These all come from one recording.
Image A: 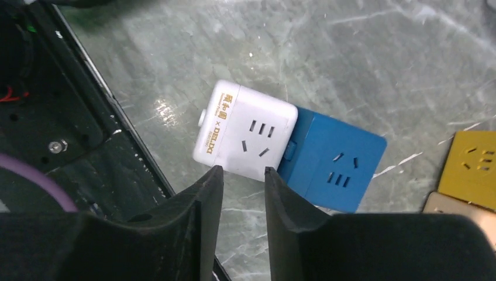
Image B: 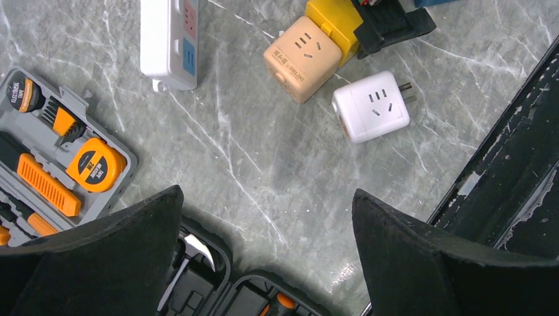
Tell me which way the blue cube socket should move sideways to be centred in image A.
left

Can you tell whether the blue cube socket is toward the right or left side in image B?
left

